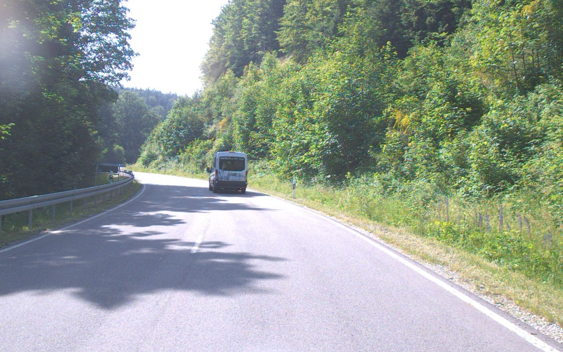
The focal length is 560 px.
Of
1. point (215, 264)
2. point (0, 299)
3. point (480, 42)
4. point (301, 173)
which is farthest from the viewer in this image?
point (301, 173)

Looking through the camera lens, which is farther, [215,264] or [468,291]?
[215,264]

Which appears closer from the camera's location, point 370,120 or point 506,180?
point 506,180

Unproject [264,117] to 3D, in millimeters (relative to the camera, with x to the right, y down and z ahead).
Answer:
(-1850, -5949, 59334)

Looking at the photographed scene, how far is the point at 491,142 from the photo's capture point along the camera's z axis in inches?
762

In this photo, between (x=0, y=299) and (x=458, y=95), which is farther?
(x=458, y=95)

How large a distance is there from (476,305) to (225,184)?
2667cm

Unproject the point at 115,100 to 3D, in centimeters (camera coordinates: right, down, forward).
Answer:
(-1414, -611, 4707)

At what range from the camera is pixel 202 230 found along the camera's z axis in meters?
13.9

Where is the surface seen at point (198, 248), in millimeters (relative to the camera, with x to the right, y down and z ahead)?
(-1597, 1343, 10753)

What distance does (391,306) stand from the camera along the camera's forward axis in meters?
6.46

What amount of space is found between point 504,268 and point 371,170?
64.7 feet

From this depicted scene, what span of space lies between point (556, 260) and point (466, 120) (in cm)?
1469

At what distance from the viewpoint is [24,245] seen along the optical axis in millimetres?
11238

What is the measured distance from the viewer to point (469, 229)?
1369 centimetres

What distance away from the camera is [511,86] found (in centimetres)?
2227

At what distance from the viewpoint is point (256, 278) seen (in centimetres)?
794

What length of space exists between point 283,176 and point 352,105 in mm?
12880

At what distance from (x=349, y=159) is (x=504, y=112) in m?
13.9

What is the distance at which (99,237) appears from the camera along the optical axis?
12.5 m

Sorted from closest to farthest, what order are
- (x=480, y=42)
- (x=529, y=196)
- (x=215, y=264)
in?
(x=215, y=264)
(x=529, y=196)
(x=480, y=42)

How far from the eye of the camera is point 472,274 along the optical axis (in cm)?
820

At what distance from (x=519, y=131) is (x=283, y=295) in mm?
13630
